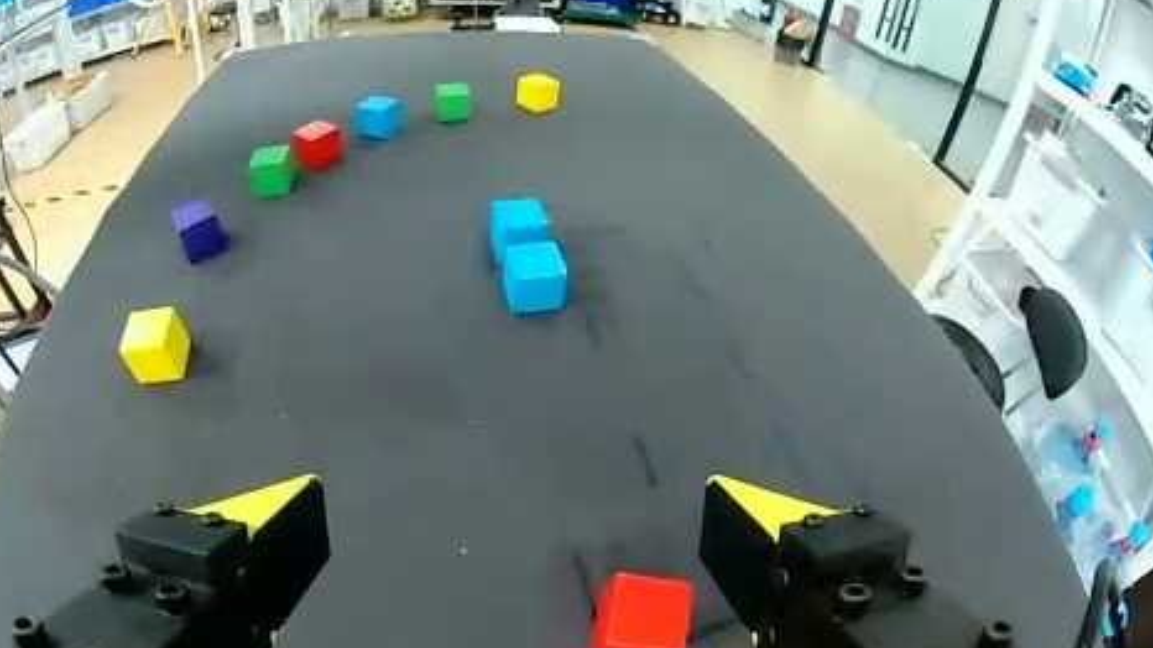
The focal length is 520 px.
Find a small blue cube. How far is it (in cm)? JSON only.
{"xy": [535, 268], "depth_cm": 29.3}
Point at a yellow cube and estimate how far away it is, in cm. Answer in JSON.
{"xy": [157, 342], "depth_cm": 22.1}
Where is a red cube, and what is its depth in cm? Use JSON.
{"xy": [647, 614], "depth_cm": 16.0}
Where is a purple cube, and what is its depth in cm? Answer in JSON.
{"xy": [201, 231], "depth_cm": 30.1}
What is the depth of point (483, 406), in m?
0.26
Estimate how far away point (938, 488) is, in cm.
22.9
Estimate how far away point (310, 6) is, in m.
2.49
